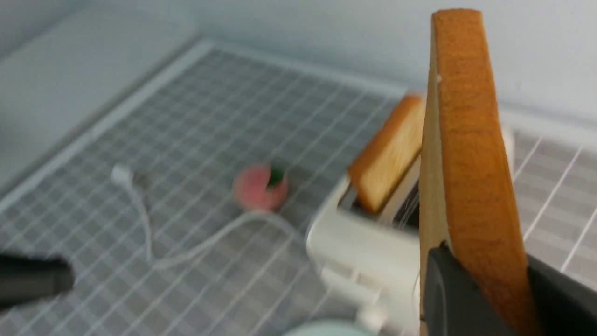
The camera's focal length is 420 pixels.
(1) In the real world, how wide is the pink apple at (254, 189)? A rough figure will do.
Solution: 3 inches
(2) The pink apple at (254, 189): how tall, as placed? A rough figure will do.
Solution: 3 inches
